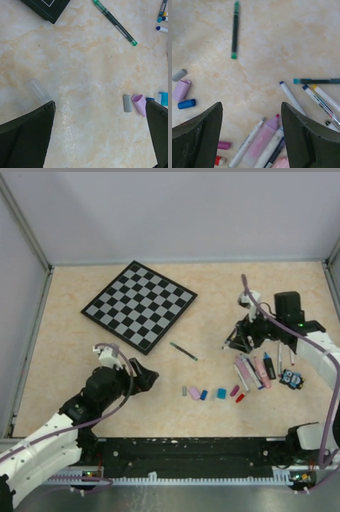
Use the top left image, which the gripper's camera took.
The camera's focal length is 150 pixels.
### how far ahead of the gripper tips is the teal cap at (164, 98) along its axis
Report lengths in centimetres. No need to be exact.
It's 11 cm.

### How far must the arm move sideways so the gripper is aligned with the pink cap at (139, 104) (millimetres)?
Just about 71 mm to the right.

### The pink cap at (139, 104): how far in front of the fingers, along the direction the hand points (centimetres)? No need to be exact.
7 cm from the fingertips.

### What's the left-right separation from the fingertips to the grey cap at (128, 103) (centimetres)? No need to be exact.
Estimate: 5 cm to the right.

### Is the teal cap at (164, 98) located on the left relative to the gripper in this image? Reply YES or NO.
NO.

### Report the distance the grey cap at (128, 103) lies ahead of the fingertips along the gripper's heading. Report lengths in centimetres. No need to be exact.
Close to 7 cm.

